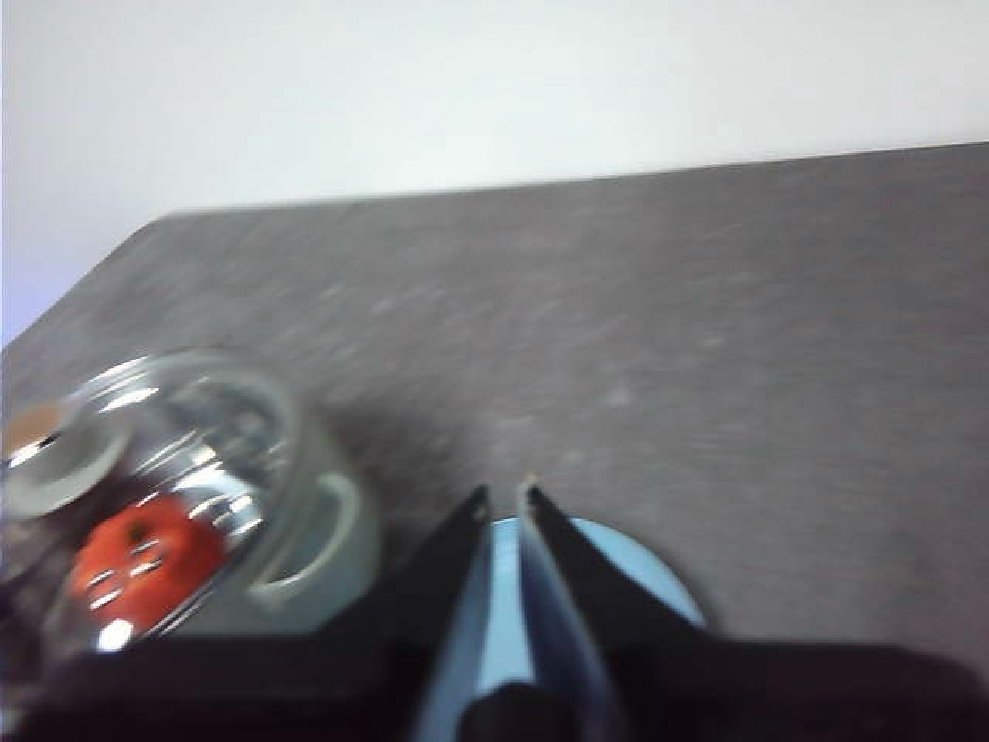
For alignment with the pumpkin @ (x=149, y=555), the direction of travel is left.
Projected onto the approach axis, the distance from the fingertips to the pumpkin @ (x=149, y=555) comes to 212 millimeters.
